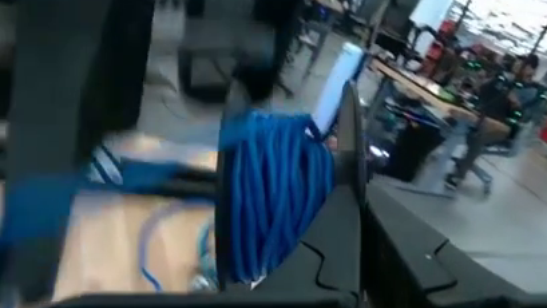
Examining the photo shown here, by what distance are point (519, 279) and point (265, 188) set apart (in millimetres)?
2926

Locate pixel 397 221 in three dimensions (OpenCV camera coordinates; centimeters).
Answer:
(2.3, 1.3, 7.9)

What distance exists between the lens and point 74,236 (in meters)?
0.512

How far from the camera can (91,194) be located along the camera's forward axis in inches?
23.22

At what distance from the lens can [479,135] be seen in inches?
122.34

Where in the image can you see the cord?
(277, 201)

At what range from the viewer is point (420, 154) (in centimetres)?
319.6

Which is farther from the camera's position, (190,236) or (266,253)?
(190,236)

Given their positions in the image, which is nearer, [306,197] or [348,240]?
[348,240]

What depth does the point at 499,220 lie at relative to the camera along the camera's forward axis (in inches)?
128.59

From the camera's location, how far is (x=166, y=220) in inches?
23.47

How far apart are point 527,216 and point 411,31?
1925 mm

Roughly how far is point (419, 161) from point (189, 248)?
293.2 centimetres

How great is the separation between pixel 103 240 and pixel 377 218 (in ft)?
1.637

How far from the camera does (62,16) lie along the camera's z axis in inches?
3.78

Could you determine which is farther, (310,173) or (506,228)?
(506,228)

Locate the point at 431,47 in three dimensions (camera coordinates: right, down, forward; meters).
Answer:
(1.324, -0.890, 3.437)

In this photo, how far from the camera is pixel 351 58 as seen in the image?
2.392m
